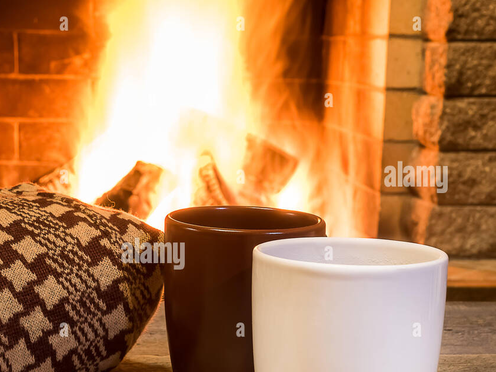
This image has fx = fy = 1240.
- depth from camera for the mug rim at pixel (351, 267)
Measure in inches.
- Roughly 20.3 in from the viewpoint.
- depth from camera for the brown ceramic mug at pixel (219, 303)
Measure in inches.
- Roughly 23.3 in from the viewpoint.
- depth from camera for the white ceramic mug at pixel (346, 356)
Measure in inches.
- Roughly 20.5 in from the viewpoint.
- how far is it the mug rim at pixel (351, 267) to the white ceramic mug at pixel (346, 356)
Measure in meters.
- Roughly 0.038 m in a straight line.
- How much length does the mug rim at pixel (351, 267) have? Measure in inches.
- Best guess, 3.2 in.
